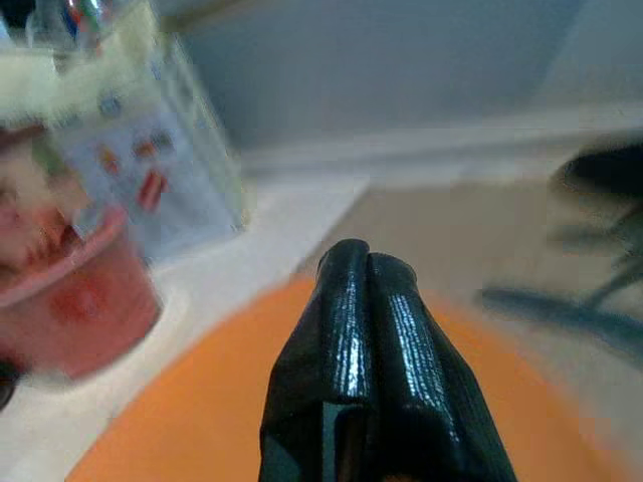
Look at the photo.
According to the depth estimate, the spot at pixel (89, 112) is 32 cm from the camera.
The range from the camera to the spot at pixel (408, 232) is 32 cm.
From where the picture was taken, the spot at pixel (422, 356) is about 6 cm away.
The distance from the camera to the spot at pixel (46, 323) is 26 cm.
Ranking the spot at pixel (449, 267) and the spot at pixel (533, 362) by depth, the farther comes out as the spot at pixel (449, 267).
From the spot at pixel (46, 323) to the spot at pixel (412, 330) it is 28 cm.
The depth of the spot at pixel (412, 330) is 7 cm.
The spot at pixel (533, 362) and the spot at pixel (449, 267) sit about 9 cm from each other.
